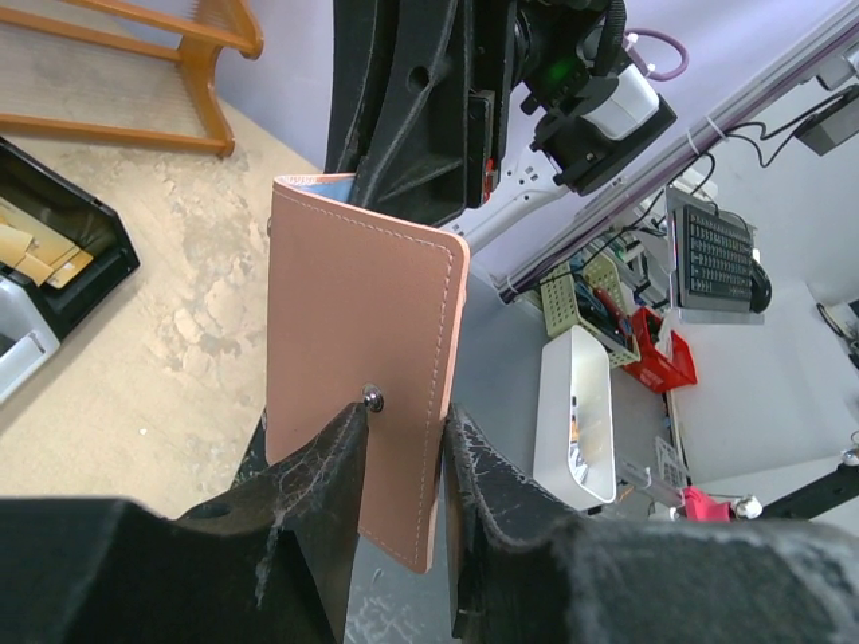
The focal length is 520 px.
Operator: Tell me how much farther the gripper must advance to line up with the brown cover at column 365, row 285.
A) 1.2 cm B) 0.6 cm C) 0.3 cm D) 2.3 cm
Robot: D
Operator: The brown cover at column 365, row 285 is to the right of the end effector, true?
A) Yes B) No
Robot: B
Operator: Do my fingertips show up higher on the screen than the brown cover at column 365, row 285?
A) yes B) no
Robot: B
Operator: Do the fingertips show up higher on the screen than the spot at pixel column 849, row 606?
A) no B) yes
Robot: B
